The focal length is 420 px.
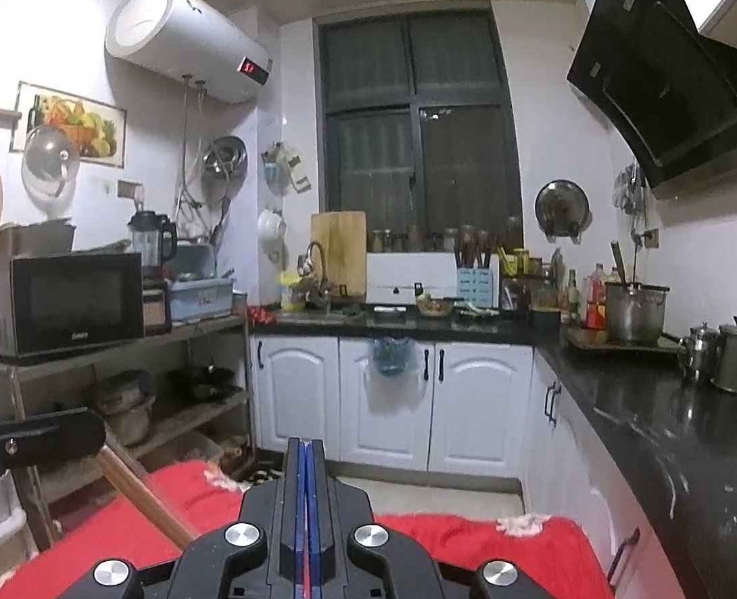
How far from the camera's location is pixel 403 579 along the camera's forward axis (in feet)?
0.21

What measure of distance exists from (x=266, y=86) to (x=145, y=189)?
100.7 cm

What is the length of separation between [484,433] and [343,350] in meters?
0.69

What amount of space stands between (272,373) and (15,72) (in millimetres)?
1708

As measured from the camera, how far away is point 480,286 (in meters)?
2.09

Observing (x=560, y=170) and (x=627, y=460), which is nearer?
(x=627, y=460)

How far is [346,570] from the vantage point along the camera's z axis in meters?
0.07

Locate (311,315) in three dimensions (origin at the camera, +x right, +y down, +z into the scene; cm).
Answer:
(-28.0, 7.7, 203.4)

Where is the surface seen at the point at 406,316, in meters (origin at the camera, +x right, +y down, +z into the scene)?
(0.182, 0.079, 1.969)

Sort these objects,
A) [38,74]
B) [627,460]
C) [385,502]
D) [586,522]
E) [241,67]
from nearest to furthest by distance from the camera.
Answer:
[627,460] < [586,522] < [38,74] < [385,502] < [241,67]

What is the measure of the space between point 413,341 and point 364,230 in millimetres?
819

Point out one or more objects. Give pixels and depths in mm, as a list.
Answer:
- wooden stick (146,495): 133 mm

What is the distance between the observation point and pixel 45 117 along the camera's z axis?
42.87 inches

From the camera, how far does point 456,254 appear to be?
2.17 metres

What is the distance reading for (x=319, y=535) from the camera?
0.07 meters

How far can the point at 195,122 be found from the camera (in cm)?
192.3

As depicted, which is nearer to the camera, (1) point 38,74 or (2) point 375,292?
(1) point 38,74

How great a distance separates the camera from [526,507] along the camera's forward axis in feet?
4.38
